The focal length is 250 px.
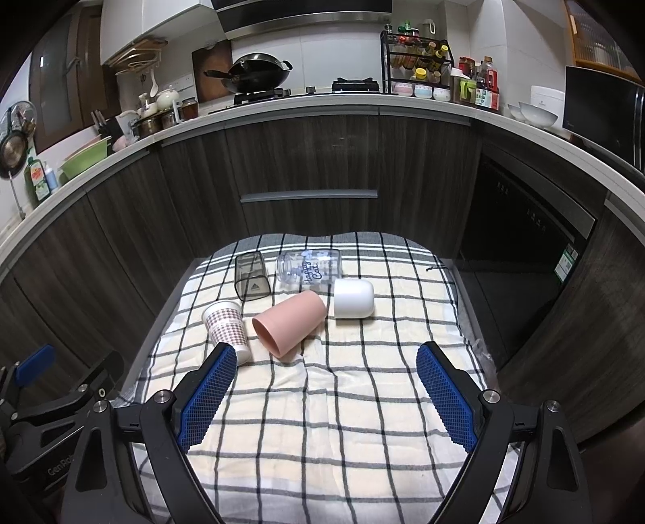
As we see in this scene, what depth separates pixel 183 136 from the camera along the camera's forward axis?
0.786 meters

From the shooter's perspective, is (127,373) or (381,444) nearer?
(381,444)

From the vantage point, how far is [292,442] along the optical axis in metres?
0.269

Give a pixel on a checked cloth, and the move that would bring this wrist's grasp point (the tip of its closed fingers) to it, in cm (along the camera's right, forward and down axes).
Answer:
(343, 403), offset (2.2, 18.1, 13.9)

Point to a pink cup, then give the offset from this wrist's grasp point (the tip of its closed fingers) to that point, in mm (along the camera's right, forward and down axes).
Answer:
(288, 323), offset (-55, 221, 30)

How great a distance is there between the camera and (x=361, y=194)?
94.1cm

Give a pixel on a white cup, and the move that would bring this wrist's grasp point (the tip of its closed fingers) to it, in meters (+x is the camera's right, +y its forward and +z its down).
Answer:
[354, 299], offset (0.042, 0.255, 0.000)

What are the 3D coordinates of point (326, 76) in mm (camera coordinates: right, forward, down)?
(1, 1030, -1090)

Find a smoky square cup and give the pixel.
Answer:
[251, 277]

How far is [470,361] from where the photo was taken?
1.090 ft

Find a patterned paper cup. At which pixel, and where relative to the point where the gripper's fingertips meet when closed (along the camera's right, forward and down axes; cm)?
(227, 327), offset (-15.2, 22.2, 4.0)

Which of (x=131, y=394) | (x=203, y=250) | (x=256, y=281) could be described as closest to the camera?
(x=131, y=394)

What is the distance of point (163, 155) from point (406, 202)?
3.562ft

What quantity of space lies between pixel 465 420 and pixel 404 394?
284mm

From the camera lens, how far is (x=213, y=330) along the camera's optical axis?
1.149 ft

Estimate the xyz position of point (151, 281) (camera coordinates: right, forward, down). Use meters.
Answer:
(-0.771, 0.901, 0.024)

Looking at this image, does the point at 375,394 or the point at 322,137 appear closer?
the point at 375,394

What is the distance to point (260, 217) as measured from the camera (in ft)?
3.451

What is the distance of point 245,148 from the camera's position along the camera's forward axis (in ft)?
2.750

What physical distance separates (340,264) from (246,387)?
26.4cm

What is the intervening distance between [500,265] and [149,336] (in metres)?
1.397

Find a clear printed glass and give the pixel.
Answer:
(309,269)

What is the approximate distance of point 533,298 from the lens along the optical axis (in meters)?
0.482
